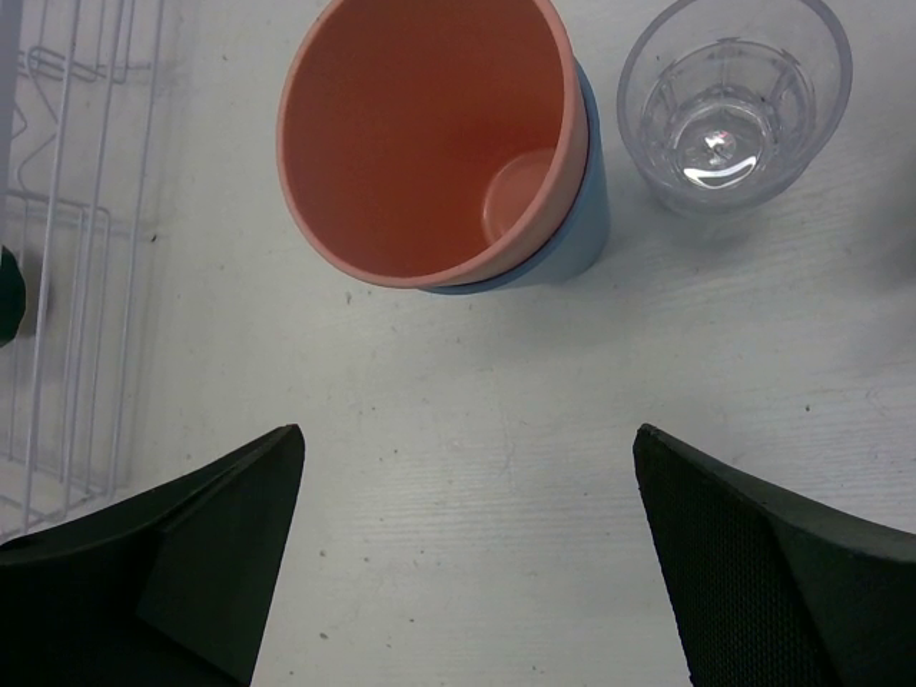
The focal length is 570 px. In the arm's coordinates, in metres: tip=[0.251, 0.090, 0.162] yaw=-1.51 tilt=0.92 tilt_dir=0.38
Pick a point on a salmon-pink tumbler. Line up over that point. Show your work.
Salmon-pink tumbler: at (434, 128)
Where the gripper would land: (581, 382)
Gap right in the image ≈ -0.036 m
Gap up in the image ≈ 0.101 m
Image right, in the arm's axes = (cos(yaw), sin(yaw)) = (cos(-1.51), sin(-1.51)) = (0.061, -0.998)
Image up, in the arm's axes = (-sin(yaw), cos(yaw)) = (0.998, 0.061)
Move = gap right × image right + gap up × image up = -0.036 × (0.061, -0.998) + 0.101 × (0.998, 0.061) = (0.099, 0.042) m
Target = tip + move = (0.251, 0.090) + (0.099, 0.042) = (0.350, 0.132) m
Distance to move = √(0.099² + 0.042²) = 0.108 m
Already lined up (within 0.02 m)? 0.108 ≥ 0.02, so no
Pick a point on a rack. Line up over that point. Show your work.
Rack: at (78, 106)
Where the gripper would land: (581, 382)
Gap right in the image ≈ -0.376 m
Gap up in the image ≈ 0.197 m
Image right, in the arm's axes = (cos(yaw), sin(yaw)) = (cos(-1.51), sin(-1.51)) = (0.061, -0.998)
Image up, in the arm's axes = (-sin(yaw), cos(yaw)) = (0.998, 0.061)
Move = gap right × image right + gap up × image up = -0.376 × (0.061, -0.998) + 0.197 × (0.998, 0.061) = (0.174, 0.387) m
Target = tip + move = (0.251, 0.090) + (0.174, 0.387) = (0.425, 0.477) m
Distance to move = √(0.174² + 0.387²) = 0.424 m
Already lined up (within 0.02 m)? 0.424 ≥ 0.02, so no
